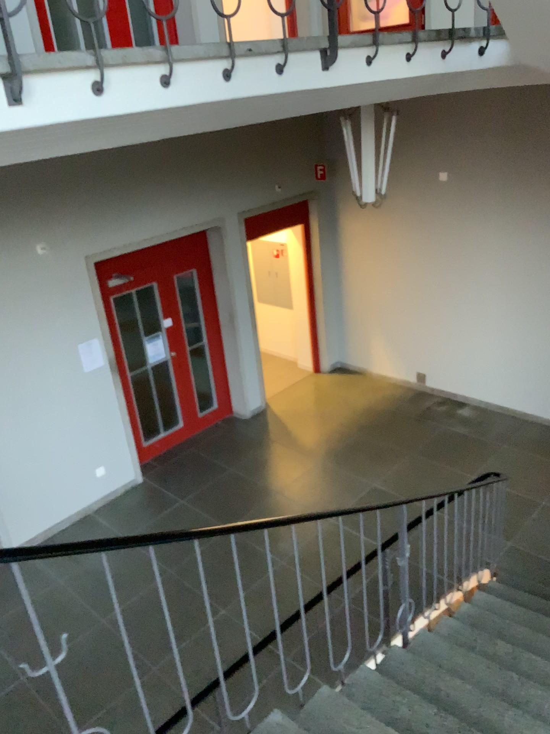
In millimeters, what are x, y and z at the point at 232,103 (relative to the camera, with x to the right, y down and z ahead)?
(-170, -1044, 2508)

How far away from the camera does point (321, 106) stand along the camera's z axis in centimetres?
304

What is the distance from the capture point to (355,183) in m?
4.93

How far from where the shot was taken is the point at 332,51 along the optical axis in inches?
108

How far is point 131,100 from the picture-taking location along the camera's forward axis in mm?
2178

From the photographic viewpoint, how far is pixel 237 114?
2.69 m

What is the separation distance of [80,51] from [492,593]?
3.98 metres

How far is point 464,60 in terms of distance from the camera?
3.24 m

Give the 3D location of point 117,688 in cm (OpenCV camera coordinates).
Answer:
(-104, 219, 408)

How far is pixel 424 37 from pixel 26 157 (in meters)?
2.10

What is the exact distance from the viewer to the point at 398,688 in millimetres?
2811

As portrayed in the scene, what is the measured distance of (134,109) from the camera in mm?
2191

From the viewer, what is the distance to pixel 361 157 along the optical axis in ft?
15.7

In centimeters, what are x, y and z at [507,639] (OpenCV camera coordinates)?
(133, 160, 351)
